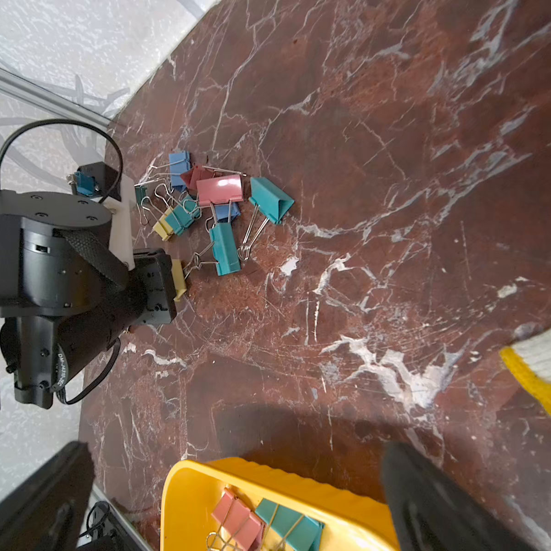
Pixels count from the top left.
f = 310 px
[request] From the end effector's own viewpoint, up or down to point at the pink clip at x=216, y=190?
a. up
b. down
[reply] a
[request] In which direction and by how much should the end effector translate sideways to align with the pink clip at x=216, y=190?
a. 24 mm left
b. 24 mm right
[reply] a
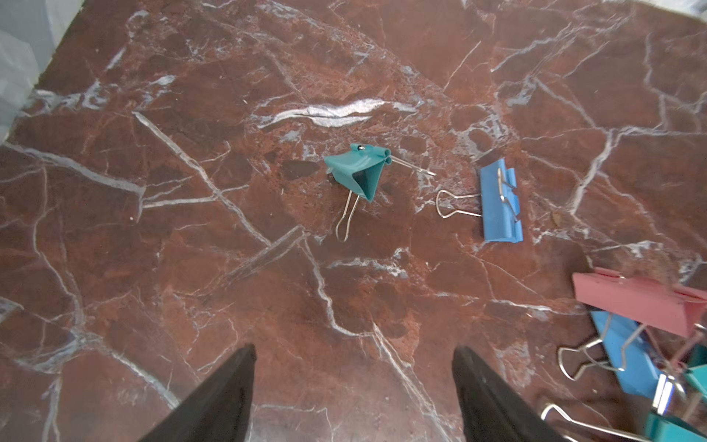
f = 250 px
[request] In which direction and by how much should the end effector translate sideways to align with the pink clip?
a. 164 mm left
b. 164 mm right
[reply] b
